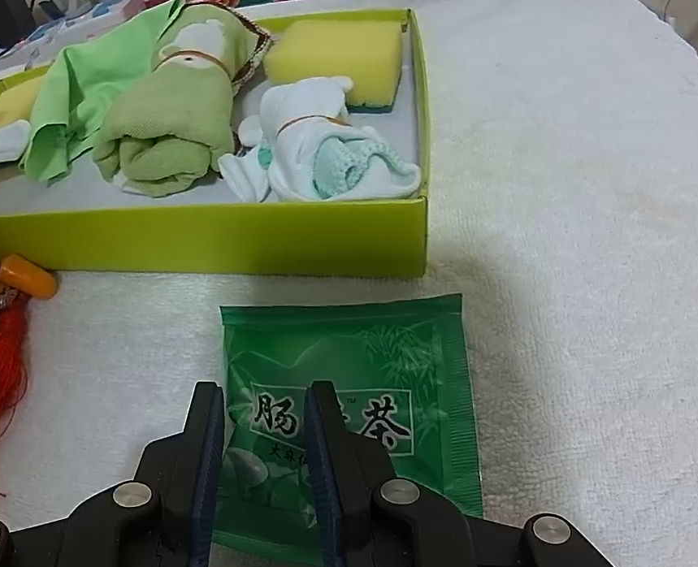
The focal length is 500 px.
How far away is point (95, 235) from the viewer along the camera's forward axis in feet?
0.519

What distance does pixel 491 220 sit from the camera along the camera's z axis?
176mm

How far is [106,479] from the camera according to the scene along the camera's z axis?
0.413 ft

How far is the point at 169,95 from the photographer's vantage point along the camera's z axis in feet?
0.589

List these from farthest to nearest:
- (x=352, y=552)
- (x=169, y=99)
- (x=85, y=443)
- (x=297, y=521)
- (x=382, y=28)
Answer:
(x=382, y=28) → (x=169, y=99) → (x=85, y=443) → (x=297, y=521) → (x=352, y=552)

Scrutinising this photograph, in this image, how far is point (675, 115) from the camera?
0.211 meters

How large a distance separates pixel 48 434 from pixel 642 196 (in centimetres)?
23.6

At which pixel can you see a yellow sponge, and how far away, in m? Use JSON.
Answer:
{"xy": [335, 52], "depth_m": 0.209}

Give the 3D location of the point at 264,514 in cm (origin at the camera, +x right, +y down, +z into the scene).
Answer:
(-1.8, 5.4, 10.7)

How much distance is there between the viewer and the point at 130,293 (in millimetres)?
172

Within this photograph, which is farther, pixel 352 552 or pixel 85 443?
pixel 85 443

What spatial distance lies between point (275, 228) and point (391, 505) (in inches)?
3.70

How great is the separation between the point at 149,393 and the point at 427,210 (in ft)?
0.329

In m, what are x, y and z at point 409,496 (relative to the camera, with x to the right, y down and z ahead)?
(0.011, 0.035, 0.077)

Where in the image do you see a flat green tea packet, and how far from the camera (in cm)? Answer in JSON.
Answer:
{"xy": [360, 377], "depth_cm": 13.2}

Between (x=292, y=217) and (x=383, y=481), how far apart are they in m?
0.084

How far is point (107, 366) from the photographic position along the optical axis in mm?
152

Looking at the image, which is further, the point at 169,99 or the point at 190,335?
the point at 169,99

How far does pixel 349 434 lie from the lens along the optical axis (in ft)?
0.314
